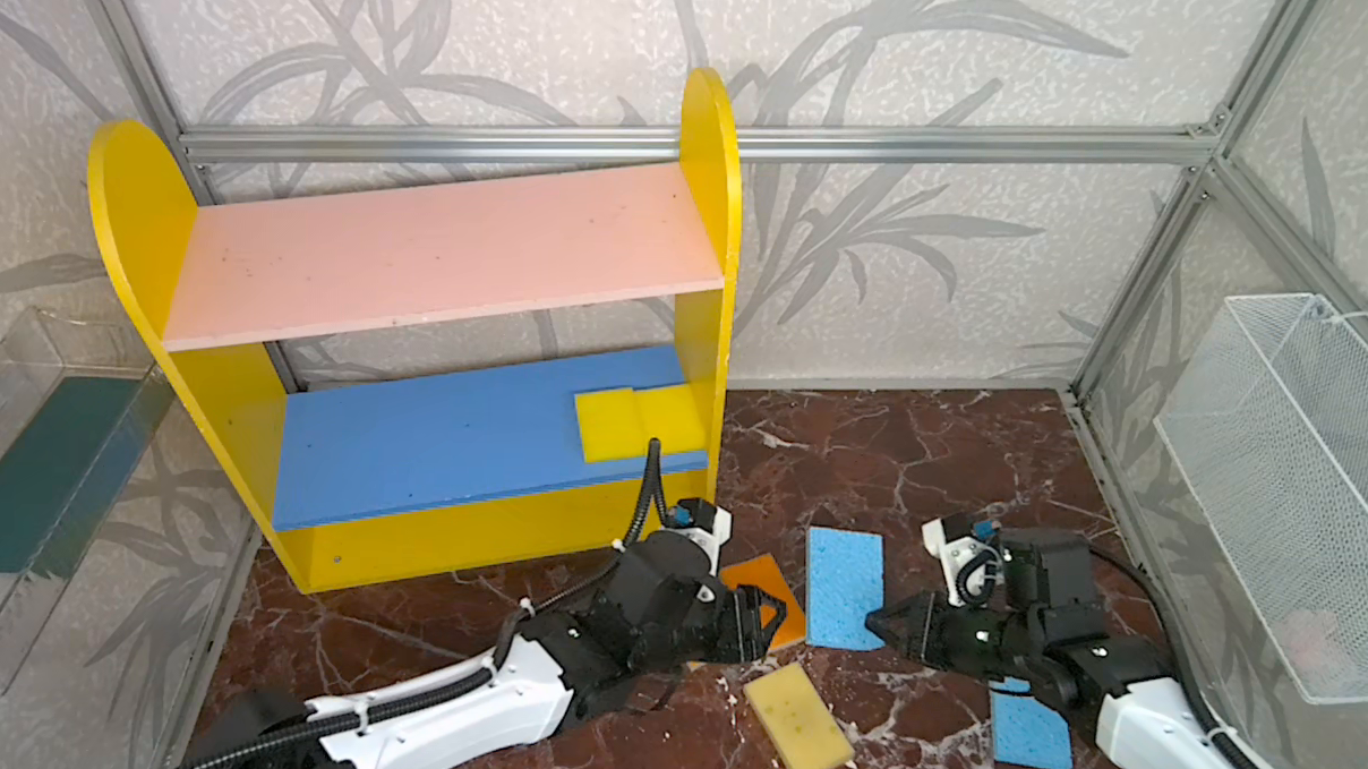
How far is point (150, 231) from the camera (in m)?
0.798
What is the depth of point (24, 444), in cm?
73.6
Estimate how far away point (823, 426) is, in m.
1.194
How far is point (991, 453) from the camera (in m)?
1.169
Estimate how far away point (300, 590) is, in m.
1.015
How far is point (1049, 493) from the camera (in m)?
1.117
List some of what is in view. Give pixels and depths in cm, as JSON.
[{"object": "yellow sponge", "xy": [612, 429], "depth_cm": 96.3}, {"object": "pale yellow sponge", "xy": [788, 712], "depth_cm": 90.2}, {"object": "white wire mesh basket", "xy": [1335, 566], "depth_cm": 80.0}]
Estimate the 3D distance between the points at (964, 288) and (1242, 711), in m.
0.618
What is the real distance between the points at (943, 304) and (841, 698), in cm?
58.5
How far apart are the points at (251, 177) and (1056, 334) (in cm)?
110.5
